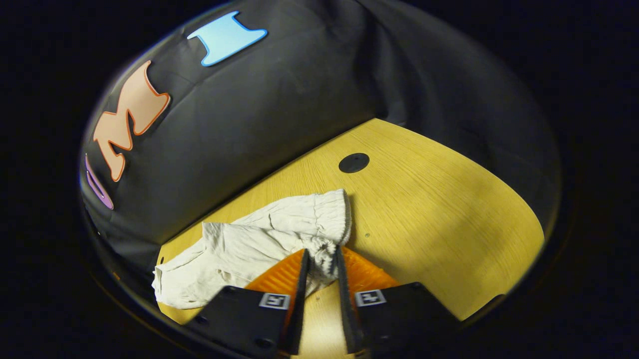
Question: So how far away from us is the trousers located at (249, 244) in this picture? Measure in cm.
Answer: 19.3 centimeters.

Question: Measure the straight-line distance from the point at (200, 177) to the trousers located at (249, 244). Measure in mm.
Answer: 286 millimeters.

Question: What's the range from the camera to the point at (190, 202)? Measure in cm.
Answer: 36.9 centimeters.

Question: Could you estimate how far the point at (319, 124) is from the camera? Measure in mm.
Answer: 362 millimeters.

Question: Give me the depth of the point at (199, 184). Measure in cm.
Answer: 34.8 centimeters.

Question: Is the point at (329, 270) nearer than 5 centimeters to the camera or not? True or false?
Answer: False.

